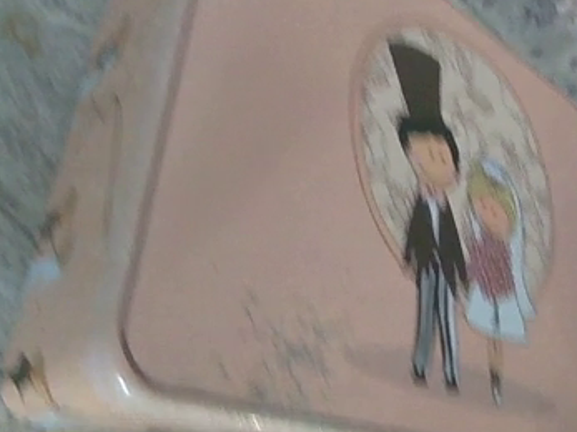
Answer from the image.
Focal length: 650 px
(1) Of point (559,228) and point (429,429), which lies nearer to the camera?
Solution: Looks like point (429,429).
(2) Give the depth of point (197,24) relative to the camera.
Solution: Somewhere near 0.176 m.
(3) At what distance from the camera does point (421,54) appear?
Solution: Looks like 0.239 m.
